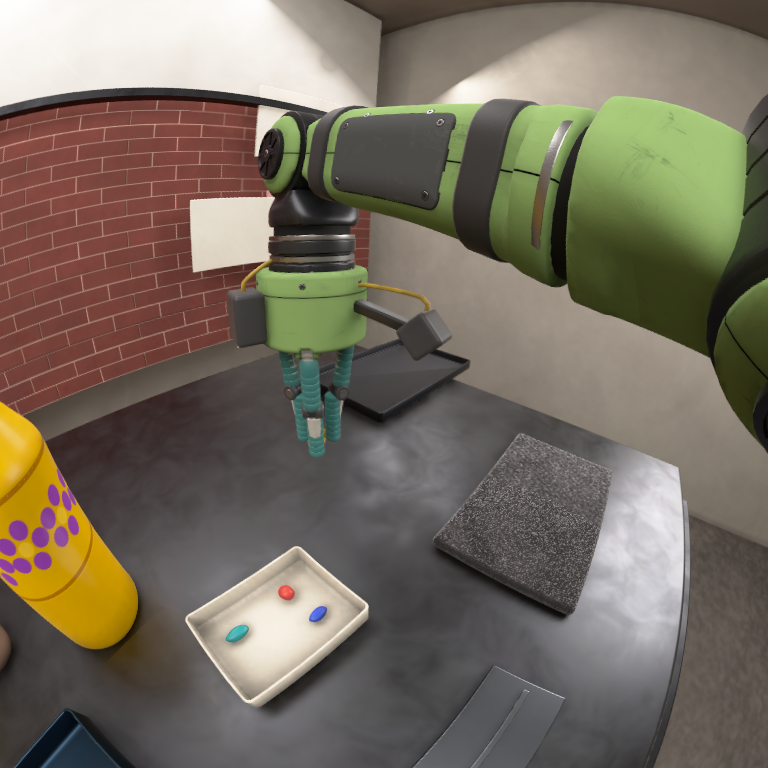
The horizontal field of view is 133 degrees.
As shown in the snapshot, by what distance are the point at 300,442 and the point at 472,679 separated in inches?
15.75

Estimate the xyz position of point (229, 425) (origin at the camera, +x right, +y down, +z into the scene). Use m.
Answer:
(-0.266, 0.071, 0.522)

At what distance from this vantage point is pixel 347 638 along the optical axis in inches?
9.19

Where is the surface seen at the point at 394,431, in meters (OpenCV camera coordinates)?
(0.017, 0.078, 0.538)

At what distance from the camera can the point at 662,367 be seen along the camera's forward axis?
3.797 ft

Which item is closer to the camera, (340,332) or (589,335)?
(340,332)

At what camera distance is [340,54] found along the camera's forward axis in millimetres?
1116

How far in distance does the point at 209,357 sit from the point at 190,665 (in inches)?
66.49

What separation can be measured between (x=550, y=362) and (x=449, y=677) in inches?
63.60

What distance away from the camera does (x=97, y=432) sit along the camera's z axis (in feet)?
1.487

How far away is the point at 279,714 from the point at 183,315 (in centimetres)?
135.3

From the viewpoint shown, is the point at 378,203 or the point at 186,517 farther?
the point at 186,517

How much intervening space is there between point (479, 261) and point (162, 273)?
151.0cm

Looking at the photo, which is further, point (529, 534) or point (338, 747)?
point (529, 534)

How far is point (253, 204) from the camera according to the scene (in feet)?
3.435

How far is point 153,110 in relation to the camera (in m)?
0.696

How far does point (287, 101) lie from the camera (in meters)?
1.005

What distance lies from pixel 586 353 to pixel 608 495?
1251mm

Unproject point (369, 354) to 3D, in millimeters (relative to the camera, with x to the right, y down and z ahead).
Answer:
(-36, -73, 817)

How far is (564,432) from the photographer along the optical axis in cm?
54.7

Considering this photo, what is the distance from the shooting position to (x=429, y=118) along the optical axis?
97mm

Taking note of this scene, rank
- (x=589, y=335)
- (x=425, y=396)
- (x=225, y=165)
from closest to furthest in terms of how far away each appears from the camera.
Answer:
(x=425, y=396) < (x=225, y=165) < (x=589, y=335)

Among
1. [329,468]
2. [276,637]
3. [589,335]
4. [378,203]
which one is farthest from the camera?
[589,335]
